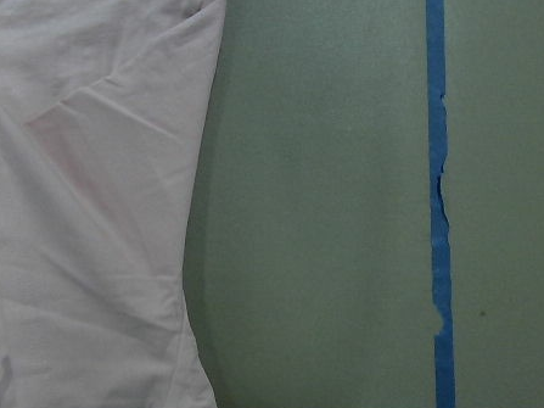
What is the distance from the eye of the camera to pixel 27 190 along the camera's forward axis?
311mm

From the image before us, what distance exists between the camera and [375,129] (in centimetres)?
31.6

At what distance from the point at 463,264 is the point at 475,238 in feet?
0.053

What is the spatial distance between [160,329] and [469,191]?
18.4 centimetres

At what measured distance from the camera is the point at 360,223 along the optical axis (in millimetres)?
312

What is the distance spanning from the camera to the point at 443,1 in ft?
1.057

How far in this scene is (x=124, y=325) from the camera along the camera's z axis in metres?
0.302

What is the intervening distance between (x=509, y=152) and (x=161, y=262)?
20.0 cm

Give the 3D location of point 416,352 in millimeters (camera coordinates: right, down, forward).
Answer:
(77, 80, 306)

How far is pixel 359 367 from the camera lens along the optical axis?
0.306 m

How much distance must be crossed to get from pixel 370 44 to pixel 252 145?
0.088 metres

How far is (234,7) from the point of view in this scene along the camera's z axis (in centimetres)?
32.3

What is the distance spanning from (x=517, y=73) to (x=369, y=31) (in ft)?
0.279

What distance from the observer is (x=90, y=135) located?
0.317 m

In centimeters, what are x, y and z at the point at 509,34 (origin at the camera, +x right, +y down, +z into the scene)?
(13.2, -9.5, 32.0)

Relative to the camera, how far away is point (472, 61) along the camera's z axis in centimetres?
31.9

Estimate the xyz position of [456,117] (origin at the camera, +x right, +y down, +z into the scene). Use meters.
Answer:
(0.102, -0.048, 0.316)

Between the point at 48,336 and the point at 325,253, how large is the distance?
6.23 inches
